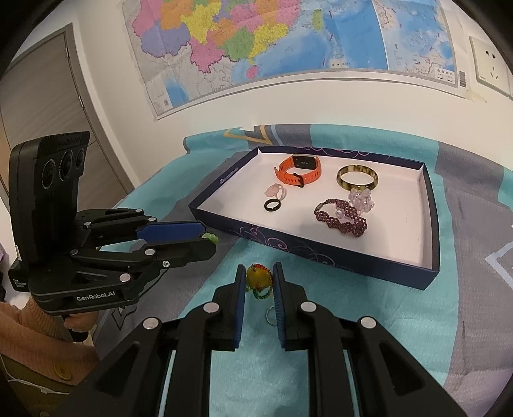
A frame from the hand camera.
**How far should the jaws open to grab the orange watch? (Unit: cm)**
7.0

**How far does the orange watch lie from the point of view of this shot? (Unit: cm)**
30.8

